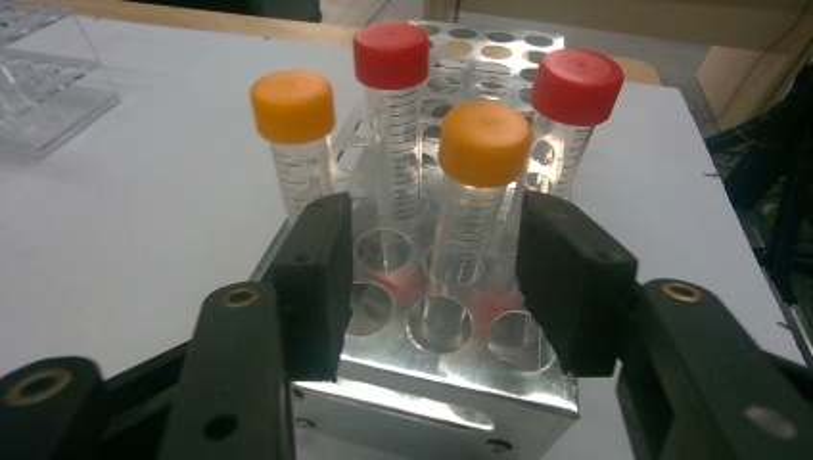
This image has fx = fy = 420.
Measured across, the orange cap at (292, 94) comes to 19 millimeters.
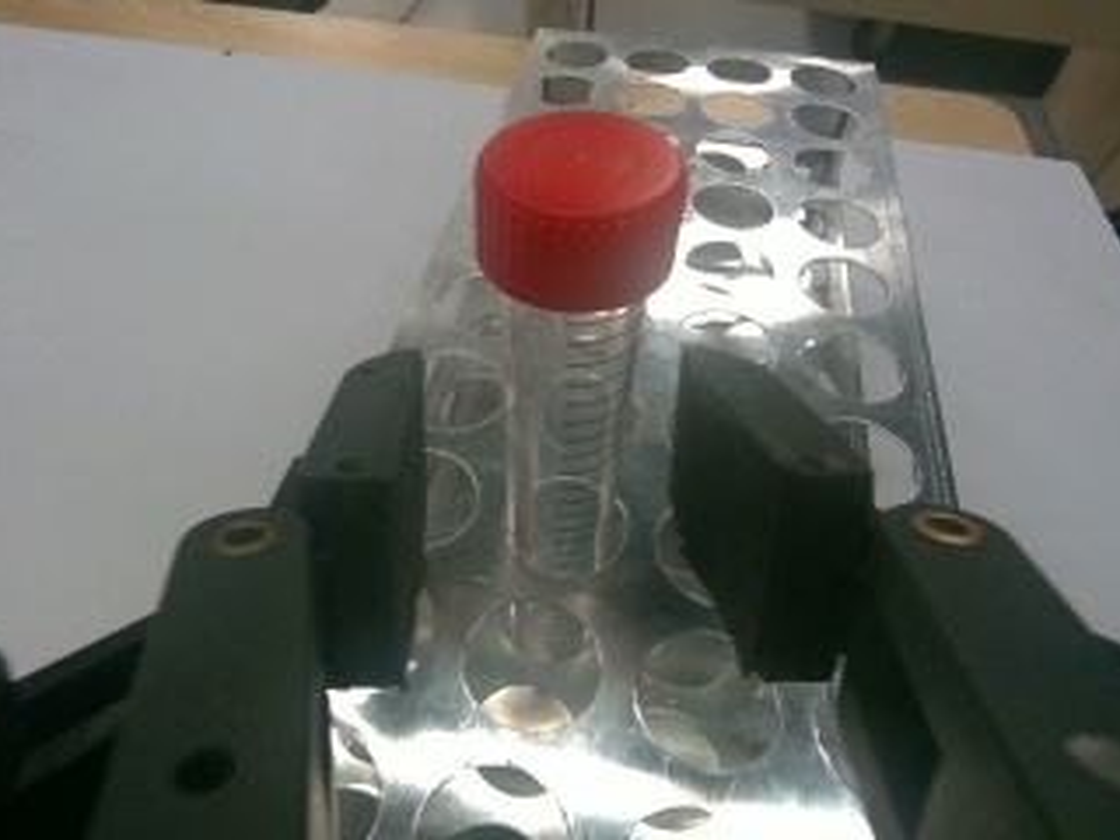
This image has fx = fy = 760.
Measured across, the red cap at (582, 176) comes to 19 millimeters.
